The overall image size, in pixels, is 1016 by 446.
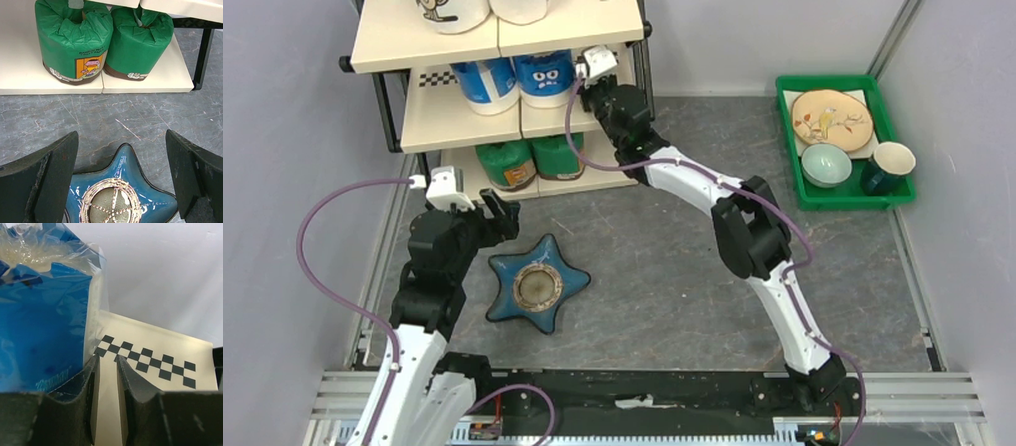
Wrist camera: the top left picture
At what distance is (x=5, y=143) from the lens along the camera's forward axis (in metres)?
0.313

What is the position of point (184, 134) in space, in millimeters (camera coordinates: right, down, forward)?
(168, 53, 408)

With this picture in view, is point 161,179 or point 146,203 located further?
point 161,179

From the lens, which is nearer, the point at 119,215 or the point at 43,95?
the point at 119,215

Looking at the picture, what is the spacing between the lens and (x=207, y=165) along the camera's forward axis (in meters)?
0.075

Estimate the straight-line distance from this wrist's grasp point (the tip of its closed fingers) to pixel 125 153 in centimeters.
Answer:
17.8

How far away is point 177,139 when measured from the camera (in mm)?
116

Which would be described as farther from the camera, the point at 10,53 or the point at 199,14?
the point at 10,53

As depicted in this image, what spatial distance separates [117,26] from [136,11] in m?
0.043

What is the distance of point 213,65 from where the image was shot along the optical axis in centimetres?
53.2

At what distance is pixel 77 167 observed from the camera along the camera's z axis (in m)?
0.326

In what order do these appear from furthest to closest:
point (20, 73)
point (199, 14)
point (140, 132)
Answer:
1. point (140, 132)
2. point (20, 73)
3. point (199, 14)

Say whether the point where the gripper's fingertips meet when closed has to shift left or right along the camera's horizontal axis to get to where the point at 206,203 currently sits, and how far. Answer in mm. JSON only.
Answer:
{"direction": "right", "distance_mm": 32}

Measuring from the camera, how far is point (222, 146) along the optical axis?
1.386 ft

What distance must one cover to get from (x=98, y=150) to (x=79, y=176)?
0.230 feet

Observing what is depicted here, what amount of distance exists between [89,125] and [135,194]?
15.4cm

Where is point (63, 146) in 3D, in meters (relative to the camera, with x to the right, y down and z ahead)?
(-0.030, 0.022, 0.114)

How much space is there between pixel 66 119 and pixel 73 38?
0.515ft

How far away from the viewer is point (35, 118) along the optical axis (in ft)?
1.119

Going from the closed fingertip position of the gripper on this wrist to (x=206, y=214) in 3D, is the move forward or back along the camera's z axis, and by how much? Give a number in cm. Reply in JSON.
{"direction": "back", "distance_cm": 7.4}

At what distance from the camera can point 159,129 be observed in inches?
15.65

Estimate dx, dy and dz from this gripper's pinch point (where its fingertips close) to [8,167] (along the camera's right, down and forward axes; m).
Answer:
(-0.054, 0.005, -0.067)

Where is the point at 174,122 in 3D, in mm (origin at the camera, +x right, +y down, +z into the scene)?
(148, 24, 415)

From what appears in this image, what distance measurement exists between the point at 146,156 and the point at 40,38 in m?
0.281

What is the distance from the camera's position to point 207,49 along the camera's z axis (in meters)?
0.418

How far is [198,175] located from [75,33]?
243 millimetres

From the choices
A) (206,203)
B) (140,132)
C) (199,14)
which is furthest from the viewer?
(140,132)
